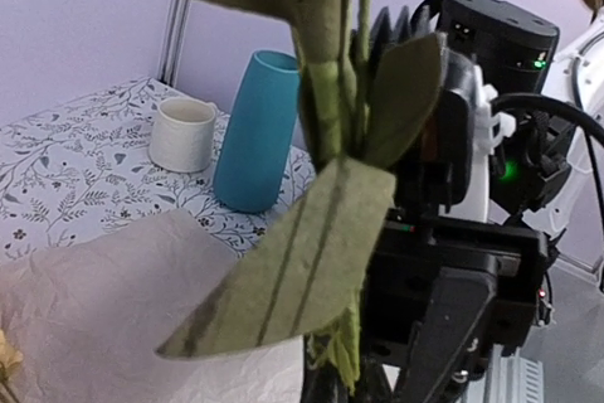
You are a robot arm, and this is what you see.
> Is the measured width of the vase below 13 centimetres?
yes
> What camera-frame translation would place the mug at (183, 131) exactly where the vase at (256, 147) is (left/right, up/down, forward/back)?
right 12 centimetres, down 3 centimetres and back 4 centimetres
